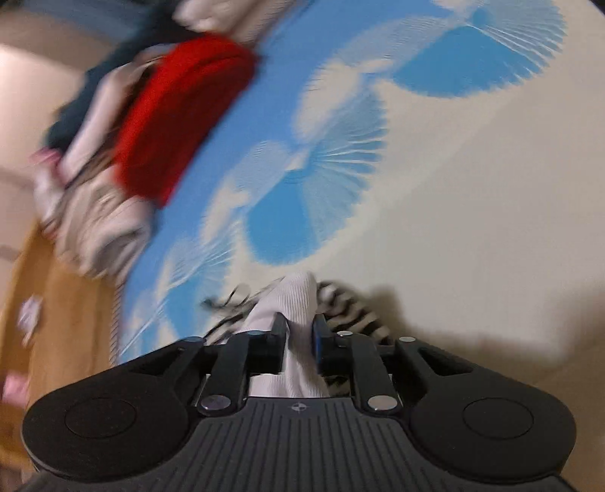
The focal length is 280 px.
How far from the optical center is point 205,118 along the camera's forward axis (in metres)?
0.702

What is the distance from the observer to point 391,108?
0.257 meters

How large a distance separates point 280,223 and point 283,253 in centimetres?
4.5

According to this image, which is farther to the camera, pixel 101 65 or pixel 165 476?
pixel 101 65

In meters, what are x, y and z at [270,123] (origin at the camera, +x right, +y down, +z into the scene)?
(-0.054, -0.242, 0.475)

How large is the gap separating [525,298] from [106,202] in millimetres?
1144

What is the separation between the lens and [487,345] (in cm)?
14.1

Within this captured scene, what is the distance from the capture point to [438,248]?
0.608 ft

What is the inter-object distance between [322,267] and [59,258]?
1419mm

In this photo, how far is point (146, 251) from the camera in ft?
3.158

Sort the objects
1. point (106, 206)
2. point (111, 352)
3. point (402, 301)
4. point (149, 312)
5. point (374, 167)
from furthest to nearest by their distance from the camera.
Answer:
point (111, 352), point (106, 206), point (149, 312), point (374, 167), point (402, 301)

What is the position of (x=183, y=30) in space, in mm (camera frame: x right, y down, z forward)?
(-368, -710, 621)

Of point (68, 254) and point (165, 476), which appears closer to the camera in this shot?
point (165, 476)

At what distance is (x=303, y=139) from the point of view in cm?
37.4

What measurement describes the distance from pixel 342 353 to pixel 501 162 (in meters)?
0.179

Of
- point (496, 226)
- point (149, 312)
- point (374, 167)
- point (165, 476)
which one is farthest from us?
point (149, 312)

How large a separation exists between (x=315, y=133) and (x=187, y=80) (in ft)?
1.577

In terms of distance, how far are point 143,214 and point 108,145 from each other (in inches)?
11.31

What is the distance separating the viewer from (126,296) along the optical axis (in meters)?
1.065

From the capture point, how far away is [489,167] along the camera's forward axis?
16.6 centimetres

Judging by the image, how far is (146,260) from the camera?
91.8 centimetres

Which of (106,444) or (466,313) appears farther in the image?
(466,313)

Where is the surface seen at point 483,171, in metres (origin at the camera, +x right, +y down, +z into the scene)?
(0.134, -0.062, 0.170)
